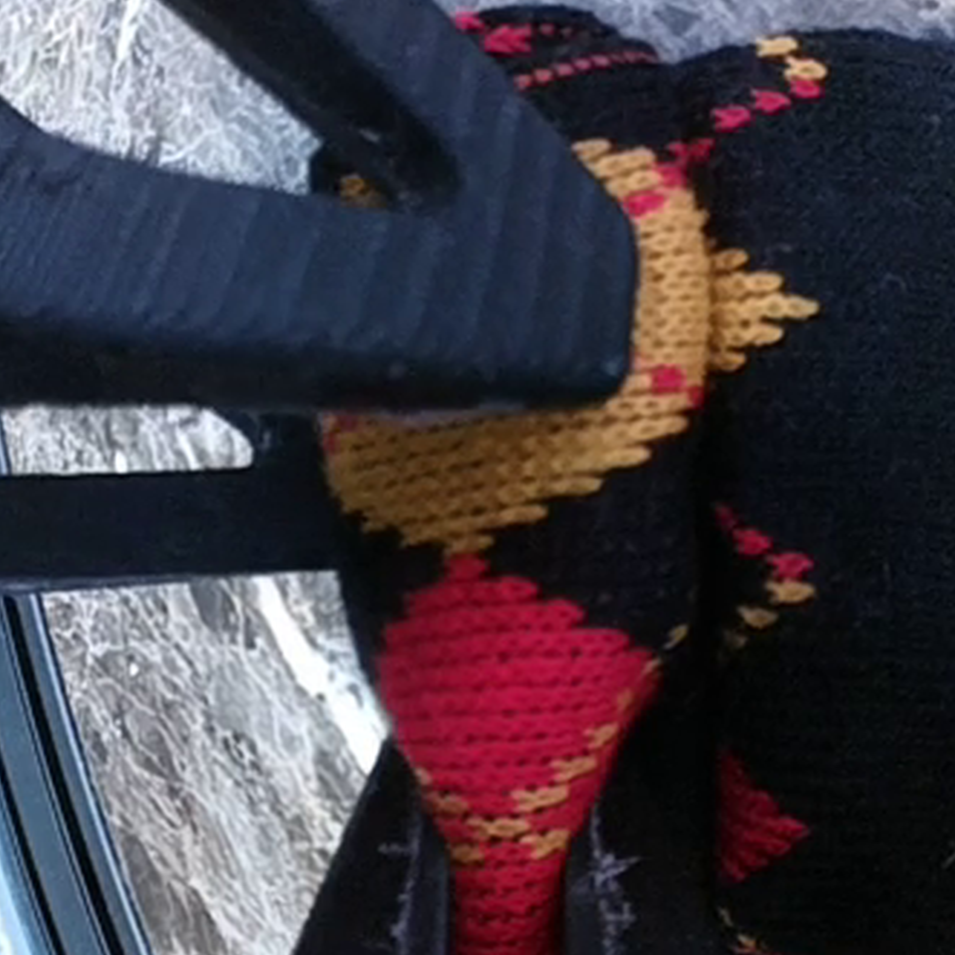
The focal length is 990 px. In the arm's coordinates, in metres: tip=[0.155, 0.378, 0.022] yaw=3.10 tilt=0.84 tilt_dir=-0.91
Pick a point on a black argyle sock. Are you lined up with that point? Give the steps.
Black argyle sock: pixel (930, 546)
Where the gripper would land, going straight down: (625, 732)
Offset right in the image ≈ 0.033 m
Offset up in the image ≈ 0.022 m
Image right, in the arm's axes = (cos(yaw), sin(yaw)) = (cos(3.10), sin(3.10)) = (-0.999, 0.042)
Image up, in the arm's axes = (-sin(yaw), cos(yaw)) = (-0.042, -0.999)
Move = offset right × image right + offset up × image up = 0.033 × (-0.999, 0.042) + 0.022 × (-0.042, -0.999) = (-0.034, -0.021) m
New position = tip + move = (0.155, 0.378) + (-0.034, -0.021) = (0.121, 0.357) m
Length of the move = √((-0.034)² + (-0.021)²) = 0.040 m
Lined up (within 0.02 m)? 0.040 ≥ 0.02, so no
